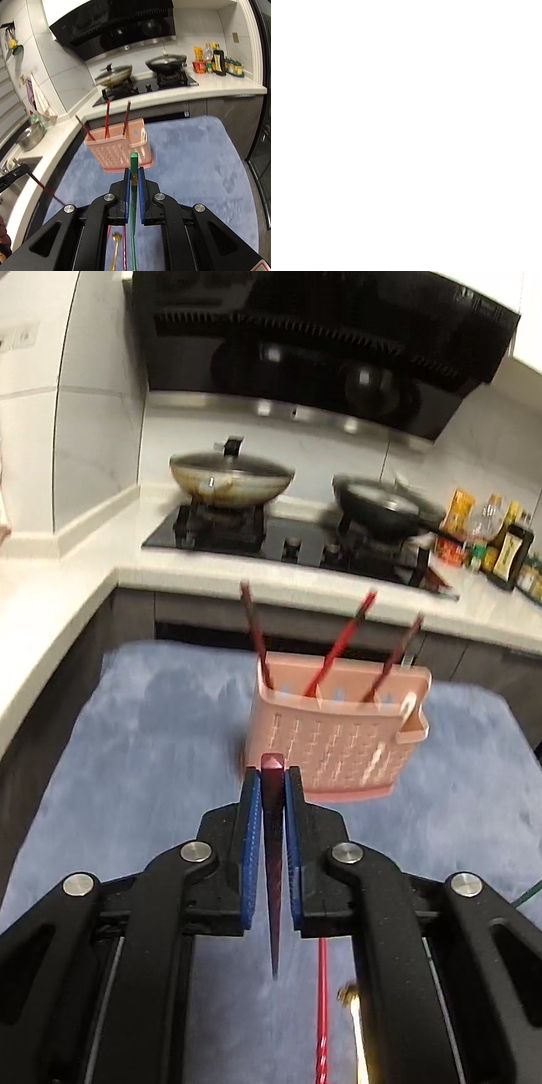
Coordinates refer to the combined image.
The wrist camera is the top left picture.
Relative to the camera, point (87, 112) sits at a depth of 0.846 metres.
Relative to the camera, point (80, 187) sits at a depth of 0.423 metres.
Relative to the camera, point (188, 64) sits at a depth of 1.029 metres.
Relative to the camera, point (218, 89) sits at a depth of 0.604 metres.
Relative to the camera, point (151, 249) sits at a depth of 0.212 metres.
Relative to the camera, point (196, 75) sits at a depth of 0.875 metres.
